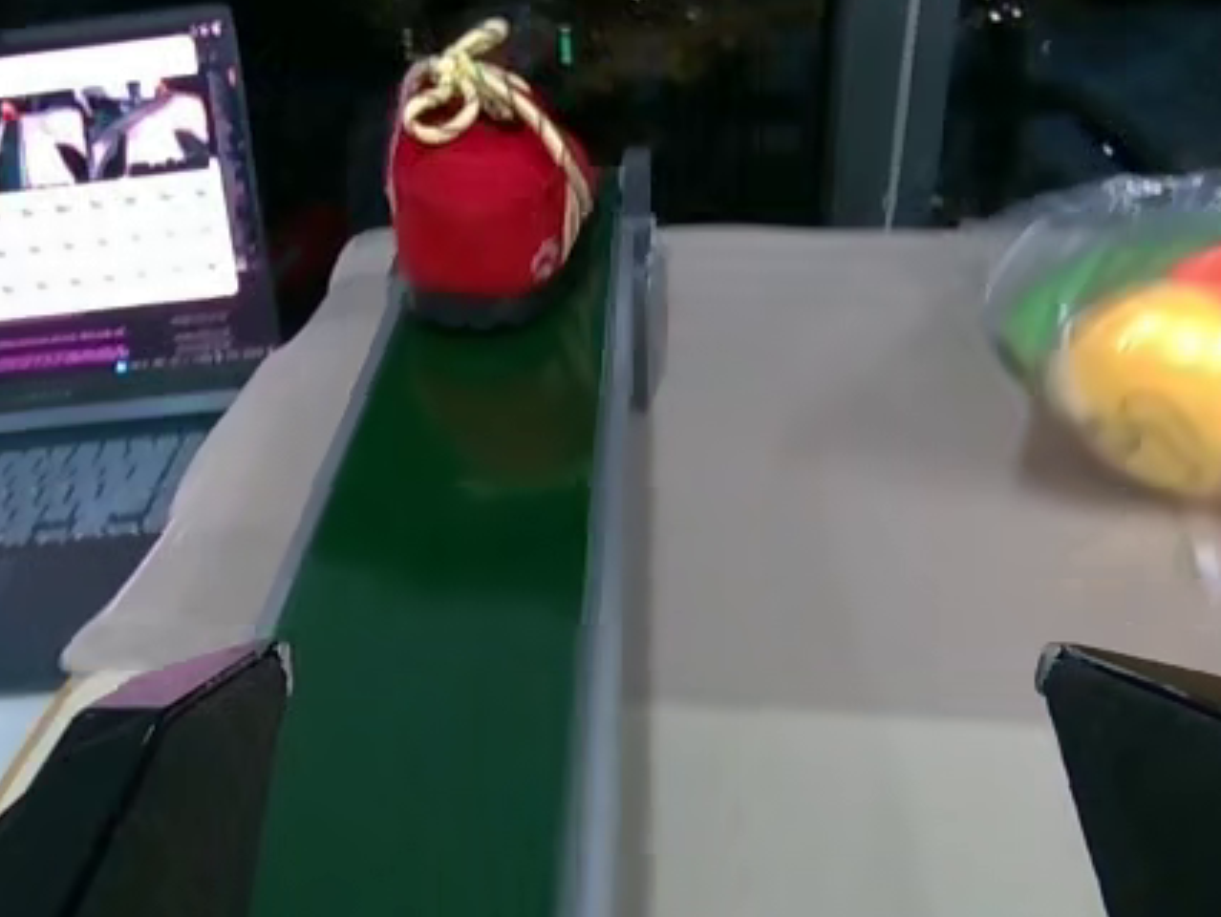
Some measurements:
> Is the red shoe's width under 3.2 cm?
no
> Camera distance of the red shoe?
33.4 cm
